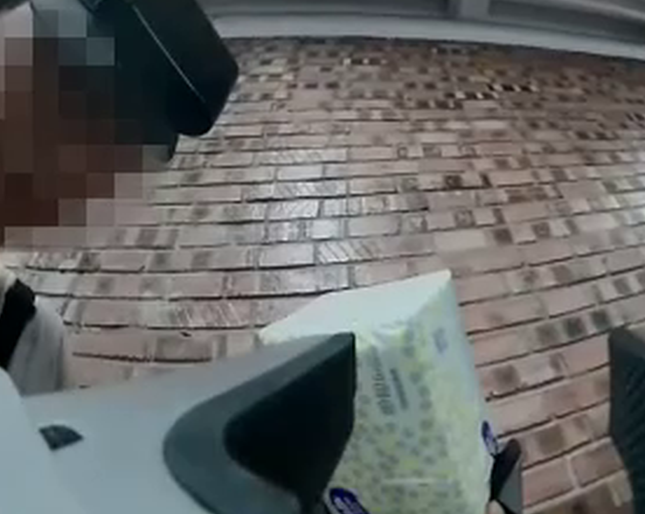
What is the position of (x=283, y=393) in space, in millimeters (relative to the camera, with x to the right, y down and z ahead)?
(-9, 28, 77)

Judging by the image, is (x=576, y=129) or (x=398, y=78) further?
(x=398, y=78)

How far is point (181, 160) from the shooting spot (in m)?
0.949

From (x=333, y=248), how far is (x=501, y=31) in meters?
1.408

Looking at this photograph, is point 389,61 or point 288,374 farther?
point 389,61

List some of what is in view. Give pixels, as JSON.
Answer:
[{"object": "pack", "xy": [412, 419]}]

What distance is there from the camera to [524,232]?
27.06 inches

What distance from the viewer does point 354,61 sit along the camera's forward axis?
3.858 ft

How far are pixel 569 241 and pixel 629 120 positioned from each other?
2.367 ft

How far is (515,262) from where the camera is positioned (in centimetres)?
65.2

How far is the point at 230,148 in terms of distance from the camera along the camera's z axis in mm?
953

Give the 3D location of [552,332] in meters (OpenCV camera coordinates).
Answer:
(0.398, 0.161, 0.559)

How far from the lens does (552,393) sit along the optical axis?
505mm

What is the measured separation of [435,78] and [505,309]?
87.2cm

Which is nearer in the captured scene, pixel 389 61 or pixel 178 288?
pixel 178 288

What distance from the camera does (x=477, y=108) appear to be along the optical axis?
956 millimetres

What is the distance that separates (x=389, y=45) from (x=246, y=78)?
1.870 ft

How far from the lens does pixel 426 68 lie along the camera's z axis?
1.118 meters
